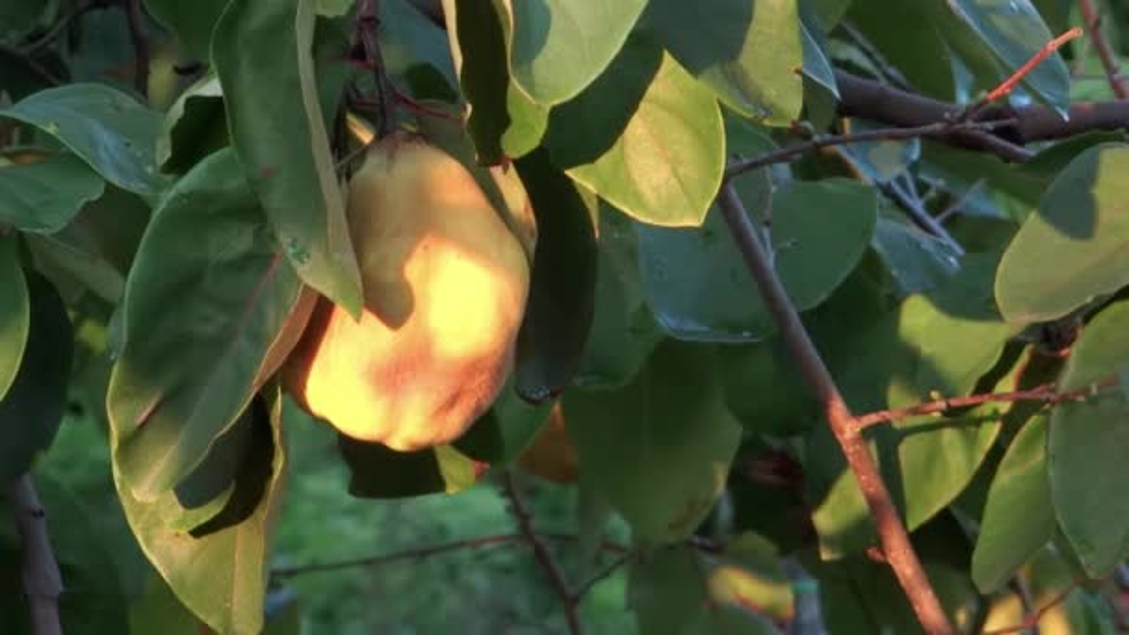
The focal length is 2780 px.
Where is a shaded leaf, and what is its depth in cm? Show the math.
Location: (194, 325)
Opposite edges: (149, 500), (231, 151)
Apparent size = √((231 − 149)² + (500 − 151)²) = 359 px
Physical size ≈ 9.4 cm
Distance = focal length × physical size ÷ apparent size = 2780 × 9.4 ÷ 359 = 72.8 cm
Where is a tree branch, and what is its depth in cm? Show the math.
Location: (981, 400)
Opposite edges: (855, 418), (1116, 385)
Apparent size = √((1116 − 855)² + (418 − 385)²) = 263 px
Physical size ≈ 8.6 cm
Distance = focal length × physical size ÷ apparent size = 2780 × 8.6 ÷ 263 = 90.9 cm
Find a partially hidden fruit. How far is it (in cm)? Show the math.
Location: (415, 305)
Opposite edges: (389, 446), (444, 153)
Apparent size = √((444 − 389)² + (446 − 153)²) = 298 px
Physical size ≈ 8.0 cm
Distance = focal length × physical size ÷ apparent size = 2780 × 8.0 ÷ 298 = 74.6 cm
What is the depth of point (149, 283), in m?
0.730
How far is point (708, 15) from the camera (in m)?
0.751
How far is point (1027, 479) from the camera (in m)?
0.930
